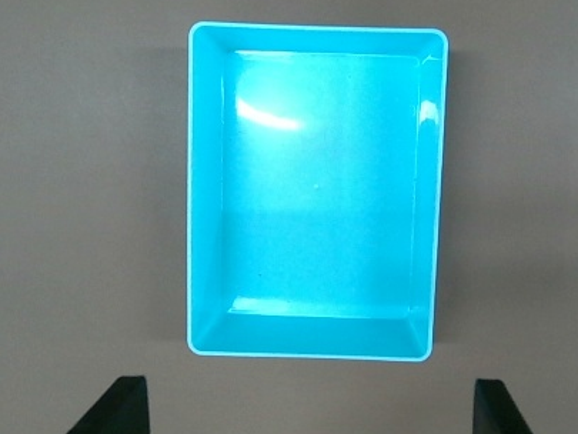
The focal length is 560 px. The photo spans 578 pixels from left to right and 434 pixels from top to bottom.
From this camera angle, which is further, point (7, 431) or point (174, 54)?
point (7, 431)

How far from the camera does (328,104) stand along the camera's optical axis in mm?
613

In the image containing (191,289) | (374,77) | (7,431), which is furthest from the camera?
(7,431)

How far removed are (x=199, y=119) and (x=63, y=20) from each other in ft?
0.705

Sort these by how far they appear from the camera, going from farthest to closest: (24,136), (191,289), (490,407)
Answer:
(24,136) → (191,289) → (490,407)

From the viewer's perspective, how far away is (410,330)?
0.607m

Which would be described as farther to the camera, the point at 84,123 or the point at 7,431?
the point at 7,431

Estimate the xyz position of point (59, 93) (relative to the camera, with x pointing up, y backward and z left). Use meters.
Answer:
(0.138, -0.639, 0.255)

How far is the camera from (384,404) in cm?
65.5

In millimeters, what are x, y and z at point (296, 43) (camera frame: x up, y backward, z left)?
(180, -570, -8)

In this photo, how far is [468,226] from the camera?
0.617m

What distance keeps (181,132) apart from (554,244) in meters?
0.444

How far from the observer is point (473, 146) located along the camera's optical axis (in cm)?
60.4

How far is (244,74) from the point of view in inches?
24.32

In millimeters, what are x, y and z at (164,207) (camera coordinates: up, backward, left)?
(11, -646, 139)

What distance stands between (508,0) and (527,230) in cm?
25.8

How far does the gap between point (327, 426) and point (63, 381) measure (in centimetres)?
31.7

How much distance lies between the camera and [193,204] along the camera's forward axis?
0.551 meters

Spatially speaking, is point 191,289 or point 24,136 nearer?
point 191,289

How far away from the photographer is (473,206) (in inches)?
24.13

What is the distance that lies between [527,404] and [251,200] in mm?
406

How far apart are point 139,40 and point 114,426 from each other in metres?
0.558

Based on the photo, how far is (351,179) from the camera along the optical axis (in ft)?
2.041
